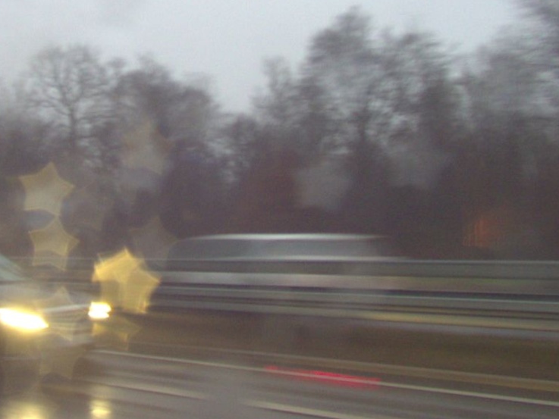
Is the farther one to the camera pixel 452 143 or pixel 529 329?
pixel 452 143

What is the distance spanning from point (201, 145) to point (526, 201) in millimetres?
21454

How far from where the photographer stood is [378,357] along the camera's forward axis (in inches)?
368

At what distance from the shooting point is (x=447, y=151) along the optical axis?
37.1 metres

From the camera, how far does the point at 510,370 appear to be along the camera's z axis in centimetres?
872

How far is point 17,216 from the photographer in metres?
52.0

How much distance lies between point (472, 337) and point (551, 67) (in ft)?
119

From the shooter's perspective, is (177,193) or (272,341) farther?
(177,193)

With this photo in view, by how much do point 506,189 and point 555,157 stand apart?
4.29 metres

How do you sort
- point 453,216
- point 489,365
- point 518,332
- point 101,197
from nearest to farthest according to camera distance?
point 489,365 < point 518,332 < point 453,216 < point 101,197

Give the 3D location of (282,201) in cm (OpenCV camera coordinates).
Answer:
(2, -36, 3593)

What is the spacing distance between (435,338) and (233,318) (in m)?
2.76

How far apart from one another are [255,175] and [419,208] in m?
7.68

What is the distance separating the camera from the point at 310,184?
1509 inches

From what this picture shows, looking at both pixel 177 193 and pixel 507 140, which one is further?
pixel 177 193

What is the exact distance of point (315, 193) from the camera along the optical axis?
37655 millimetres

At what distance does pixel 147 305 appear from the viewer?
11.6m

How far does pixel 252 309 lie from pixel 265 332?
37cm

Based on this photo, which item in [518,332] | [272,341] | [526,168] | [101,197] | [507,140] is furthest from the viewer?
[101,197]

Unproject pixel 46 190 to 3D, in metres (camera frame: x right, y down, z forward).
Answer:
(-15.14, -1.27, 47.95)

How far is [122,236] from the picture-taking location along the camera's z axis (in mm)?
46053

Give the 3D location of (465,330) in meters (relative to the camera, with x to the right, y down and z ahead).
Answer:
(2.13, 1.42, 9.78)

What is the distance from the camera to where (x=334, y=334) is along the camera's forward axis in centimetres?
1063
